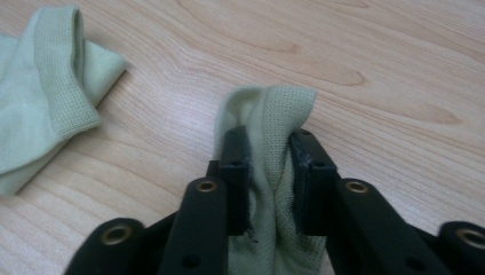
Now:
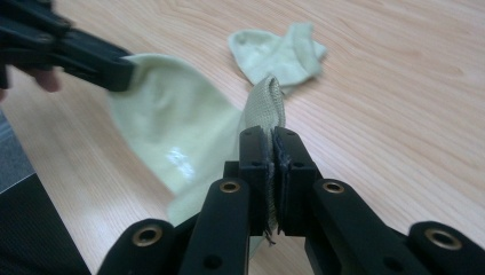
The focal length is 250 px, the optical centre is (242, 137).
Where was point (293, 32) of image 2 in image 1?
[35, 30]
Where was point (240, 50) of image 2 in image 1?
out of view
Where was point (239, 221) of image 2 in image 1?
on the gripper
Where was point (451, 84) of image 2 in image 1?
[351, 105]
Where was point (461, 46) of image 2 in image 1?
[360, 29]
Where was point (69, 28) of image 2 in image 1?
moved
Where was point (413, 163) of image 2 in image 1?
out of view
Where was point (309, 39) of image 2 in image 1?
[69, 44]
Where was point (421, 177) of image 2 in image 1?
out of view
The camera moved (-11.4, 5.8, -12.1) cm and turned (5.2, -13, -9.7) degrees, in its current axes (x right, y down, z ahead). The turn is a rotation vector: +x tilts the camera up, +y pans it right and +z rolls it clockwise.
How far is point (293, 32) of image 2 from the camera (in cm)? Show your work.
In image 1: (35, 30)
Lens distortion: small
With the camera's turn undone = (35, 30) rotated by (-5.2, 13, 9.7) degrees = (136, 44)
Disparity in x = 136 - 293 = -157 px
Pixels from centre = 136 - 242 = -106 px
Depth = (focal length * move right - pixels from centre * move ahead) / disparity = (250 * (-11.4) - (-106) * (-12.1)) / (-157) = (-2850 - 1282.6) / (-157) = -4132.6 / (-157) = 26.3 cm
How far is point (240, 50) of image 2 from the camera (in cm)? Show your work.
In image 1: out of view, so can't triangulate
Depth: about 27.2 cm
